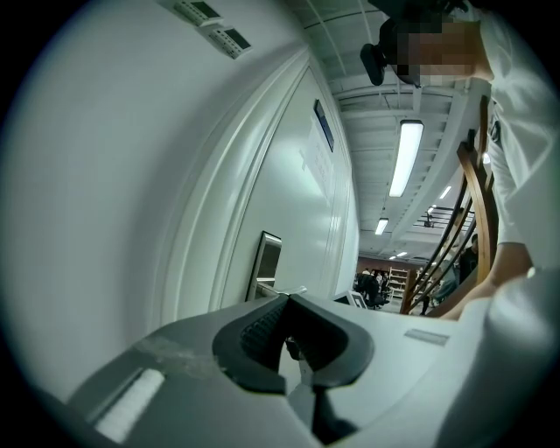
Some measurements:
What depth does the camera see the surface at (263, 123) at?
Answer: 23.9 centimeters
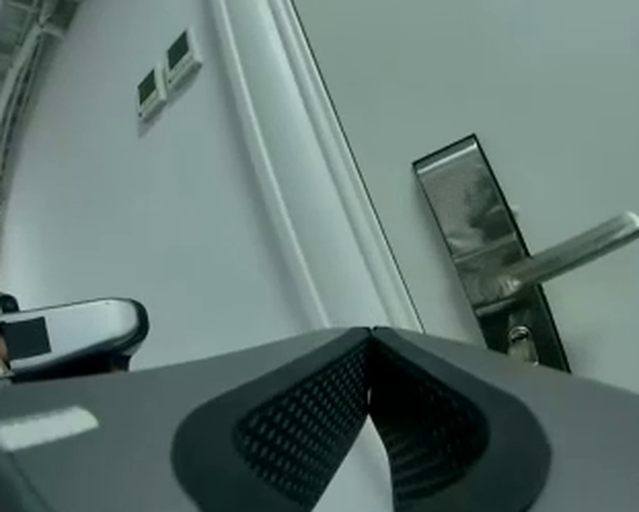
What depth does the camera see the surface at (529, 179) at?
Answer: 22.8 centimeters
